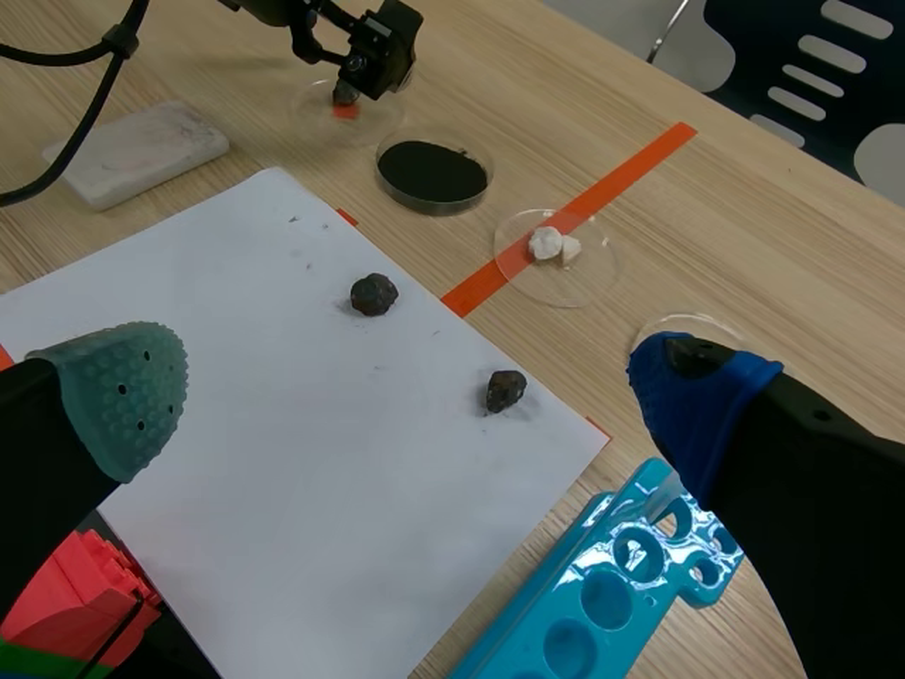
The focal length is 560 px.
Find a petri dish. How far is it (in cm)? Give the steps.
Pixel: (580, 283)
Edges: (494, 248), (619, 269)
Size in pixels = √((619 - 494)² + (269 - 248)²) = 127 px
Actual size ≈ 9.0 cm
Distance = focal length × actual size / size in pixels = 560 × 9.0 / 127 = 39.7 cm
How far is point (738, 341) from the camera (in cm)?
36.5
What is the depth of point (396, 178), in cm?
40.8
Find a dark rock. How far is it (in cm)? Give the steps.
Pixel: (506, 385)
Edges: (506, 371), (506, 408)
Size in pixels = 408 - 371 = 37 px
Actual size ≈ 2.0 cm
Distance = focal length × actual size / size in pixels = 560 × 2.0 / 37 = 30.3 cm
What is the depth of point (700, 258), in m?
0.406
